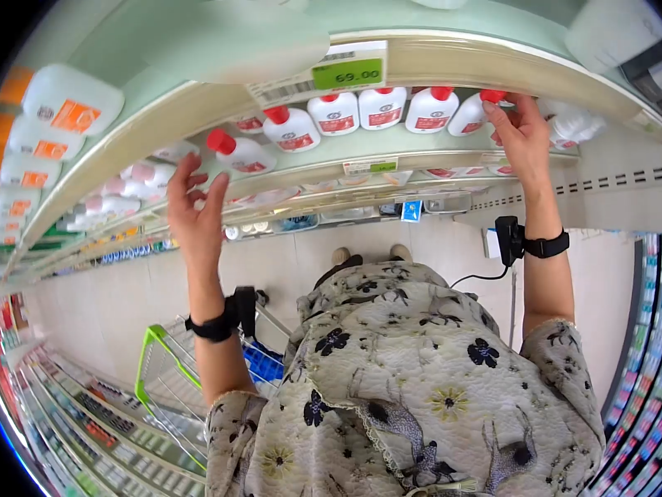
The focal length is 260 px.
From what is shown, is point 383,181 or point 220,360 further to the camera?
point 383,181

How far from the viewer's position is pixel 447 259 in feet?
4.12

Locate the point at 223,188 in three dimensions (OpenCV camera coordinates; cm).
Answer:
(-12.1, -6.7, 26.0)

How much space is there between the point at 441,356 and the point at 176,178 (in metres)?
0.33

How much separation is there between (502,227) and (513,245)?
31 millimetres

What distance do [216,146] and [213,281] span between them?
15.8cm

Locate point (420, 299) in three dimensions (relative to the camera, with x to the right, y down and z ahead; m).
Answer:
(0.109, 0.063, 0.294)

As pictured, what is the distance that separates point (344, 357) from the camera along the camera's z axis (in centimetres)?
20.5

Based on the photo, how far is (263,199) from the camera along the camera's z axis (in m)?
0.58

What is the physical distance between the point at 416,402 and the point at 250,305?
25.5 centimetres

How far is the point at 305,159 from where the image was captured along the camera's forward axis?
359 millimetres

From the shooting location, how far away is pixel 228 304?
0.32 metres

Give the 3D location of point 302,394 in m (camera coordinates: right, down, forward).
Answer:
(-0.027, 0.127, 0.196)

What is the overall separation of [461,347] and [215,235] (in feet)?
0.92

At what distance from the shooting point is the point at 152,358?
0.64m

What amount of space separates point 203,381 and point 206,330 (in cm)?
8.4

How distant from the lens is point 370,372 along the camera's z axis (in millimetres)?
194

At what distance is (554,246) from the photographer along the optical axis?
0.23 m

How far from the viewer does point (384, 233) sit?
3.978 feet
